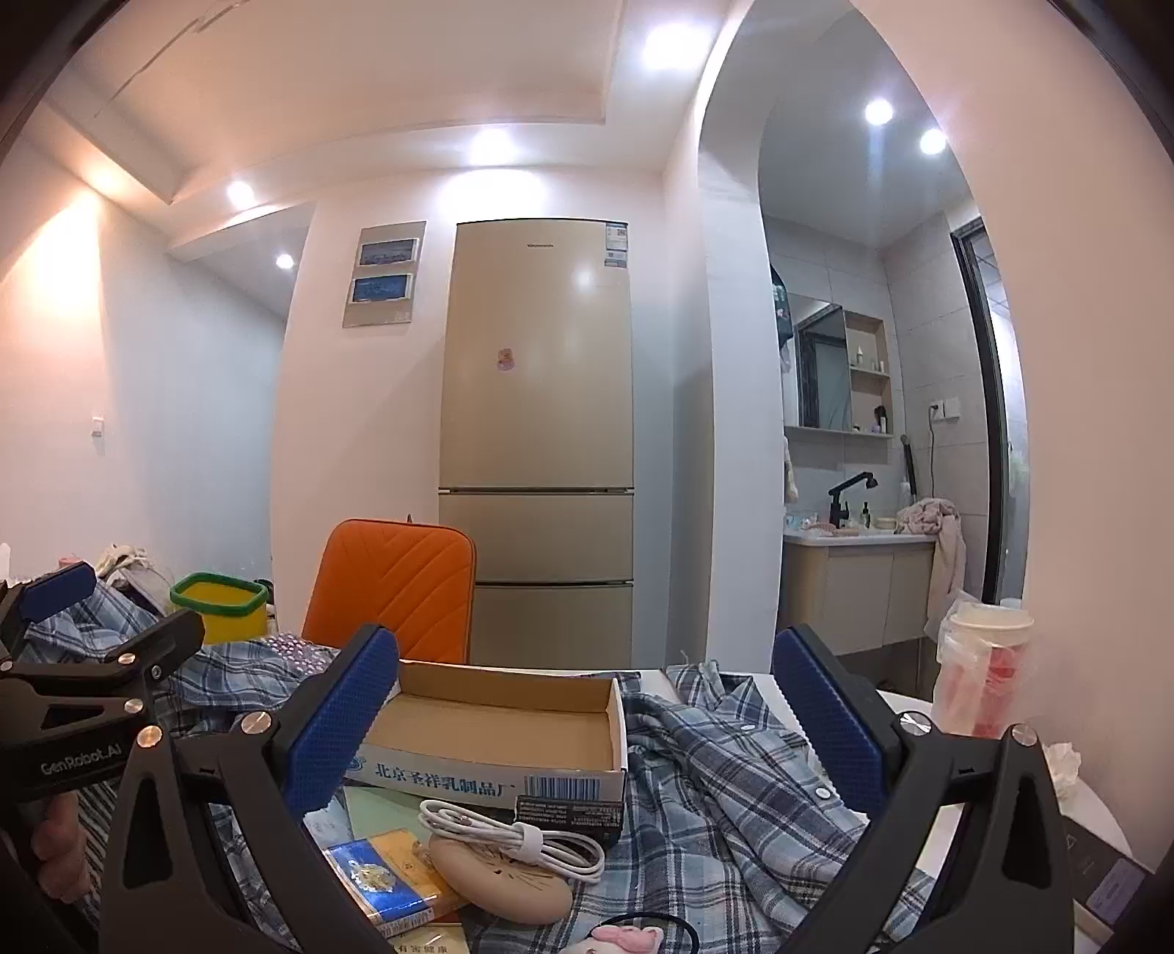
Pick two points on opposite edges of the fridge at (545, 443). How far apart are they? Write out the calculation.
Real size ≈ 51.7 cm
Endpoints: (440, 443), (632, 443)
Size in the image = 632 − 440 = 192 px
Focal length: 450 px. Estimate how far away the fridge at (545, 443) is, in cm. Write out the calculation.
Distance = focal length × real size ÷ size in the image = 450 × 51.7 ÷ 192 = 121.2 cm
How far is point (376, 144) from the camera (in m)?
1.414
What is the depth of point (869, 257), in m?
1.831
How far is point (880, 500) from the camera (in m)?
1.773
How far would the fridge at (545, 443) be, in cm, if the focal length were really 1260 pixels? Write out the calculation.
Distance = focal length × real size ÷ size in the image = 1260 × 51.7 ÷ 192 = 339.3 cm
